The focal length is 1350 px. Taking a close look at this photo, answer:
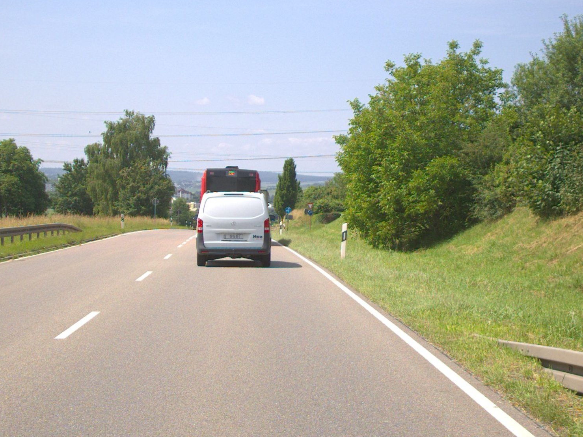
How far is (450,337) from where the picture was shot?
1480 centimetres

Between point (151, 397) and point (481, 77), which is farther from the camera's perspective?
point (481, 77)

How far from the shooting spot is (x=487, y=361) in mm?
12471

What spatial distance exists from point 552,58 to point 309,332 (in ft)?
125

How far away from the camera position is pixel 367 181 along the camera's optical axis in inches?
1999

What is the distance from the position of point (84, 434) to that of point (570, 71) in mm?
45715

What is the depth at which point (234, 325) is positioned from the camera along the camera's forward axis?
17.0 m

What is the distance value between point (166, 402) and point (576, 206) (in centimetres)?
2799

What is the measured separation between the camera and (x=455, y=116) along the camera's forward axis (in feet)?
161

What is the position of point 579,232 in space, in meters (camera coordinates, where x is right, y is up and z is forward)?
(7.38, -0.36, 34.75)

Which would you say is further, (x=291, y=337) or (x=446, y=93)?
(x=446, y=93)

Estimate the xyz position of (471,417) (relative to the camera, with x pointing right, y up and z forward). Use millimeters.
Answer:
(1293, -1425, 9734)

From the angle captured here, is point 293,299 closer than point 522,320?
No

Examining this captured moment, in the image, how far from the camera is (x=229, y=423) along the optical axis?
9425 millimetres

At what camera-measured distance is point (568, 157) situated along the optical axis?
126 feet

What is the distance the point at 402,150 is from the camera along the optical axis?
165 ft

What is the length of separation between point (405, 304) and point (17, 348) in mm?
6787

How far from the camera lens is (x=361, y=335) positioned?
15.6 meters

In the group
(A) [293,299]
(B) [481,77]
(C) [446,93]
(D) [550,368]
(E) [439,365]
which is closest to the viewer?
(D) [550,368]

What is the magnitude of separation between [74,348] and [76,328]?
202 cm

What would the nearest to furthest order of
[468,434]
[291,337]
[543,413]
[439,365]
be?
[468,434] < [543,413] < [439,365] < [291,337]

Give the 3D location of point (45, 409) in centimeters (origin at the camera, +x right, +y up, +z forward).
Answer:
(-181, -139, 990)

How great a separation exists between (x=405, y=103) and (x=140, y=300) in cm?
3080
